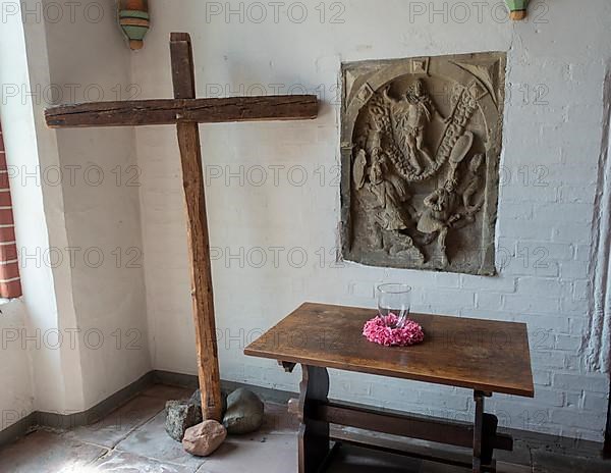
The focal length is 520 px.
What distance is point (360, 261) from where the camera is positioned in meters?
2.83

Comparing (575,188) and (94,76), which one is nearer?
(575,188)

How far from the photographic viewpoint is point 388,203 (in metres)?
2.69

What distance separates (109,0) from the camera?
9.69 feet

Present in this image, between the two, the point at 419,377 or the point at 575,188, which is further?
the point at 575,188

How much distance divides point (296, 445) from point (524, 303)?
1.35 m

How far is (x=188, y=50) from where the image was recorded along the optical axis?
8.18ft

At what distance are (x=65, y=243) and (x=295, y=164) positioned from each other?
1.30m

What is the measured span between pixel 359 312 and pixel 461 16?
4.82ft

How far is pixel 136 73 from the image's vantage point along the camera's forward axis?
10.3 feet

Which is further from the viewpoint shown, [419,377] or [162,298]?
[162,298]

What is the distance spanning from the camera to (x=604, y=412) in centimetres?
249

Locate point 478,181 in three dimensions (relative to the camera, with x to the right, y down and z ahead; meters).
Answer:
(0.85, -0.27, 2.55)

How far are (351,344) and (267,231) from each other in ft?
3.61

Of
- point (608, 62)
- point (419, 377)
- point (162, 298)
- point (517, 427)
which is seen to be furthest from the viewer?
point (162, 298)

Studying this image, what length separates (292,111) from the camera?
8.51 ft

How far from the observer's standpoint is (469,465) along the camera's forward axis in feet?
7.41

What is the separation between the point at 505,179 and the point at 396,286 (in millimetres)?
769

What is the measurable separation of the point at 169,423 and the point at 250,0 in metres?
2.31

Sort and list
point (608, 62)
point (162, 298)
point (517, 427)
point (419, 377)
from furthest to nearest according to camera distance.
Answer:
1. point (162, 298)
2. point (517, 427)
3. point (608, 62)
4. point (419, 377)

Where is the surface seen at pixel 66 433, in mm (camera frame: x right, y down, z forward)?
(-1295, 1069, 2826)

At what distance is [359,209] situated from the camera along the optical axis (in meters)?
2.79

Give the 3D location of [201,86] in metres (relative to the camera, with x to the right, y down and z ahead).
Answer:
(-0.60, -0.86, 2.99)
